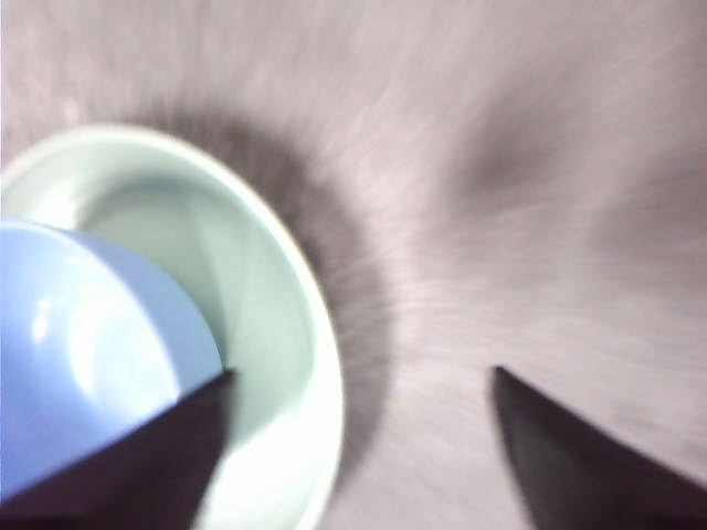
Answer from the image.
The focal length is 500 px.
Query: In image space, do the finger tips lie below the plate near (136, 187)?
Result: Yes.
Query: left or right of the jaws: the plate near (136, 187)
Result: Left for the plate near (136, 187).
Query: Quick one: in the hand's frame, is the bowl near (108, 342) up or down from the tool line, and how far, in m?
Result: For the arm to point straight at the bowl near (108, 342), its up/down shift in the tool frame is 0.040 meters down.
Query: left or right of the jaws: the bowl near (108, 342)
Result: Left for the bowl near (108, 342).
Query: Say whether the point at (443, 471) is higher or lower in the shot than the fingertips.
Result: In the shot, the point at (443, 471) appears lower than the fingertips.
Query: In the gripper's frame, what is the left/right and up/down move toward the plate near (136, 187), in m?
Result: Go 0.099 meters to the left and 0.024 meters up.
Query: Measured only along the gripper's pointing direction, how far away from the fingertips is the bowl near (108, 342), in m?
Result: It's 0.089 meters.
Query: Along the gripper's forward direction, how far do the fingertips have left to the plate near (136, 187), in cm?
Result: Approximately 11.2 centimeters.
